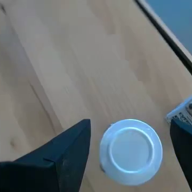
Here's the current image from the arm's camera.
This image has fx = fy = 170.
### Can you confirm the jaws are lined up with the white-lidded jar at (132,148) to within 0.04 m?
Yes

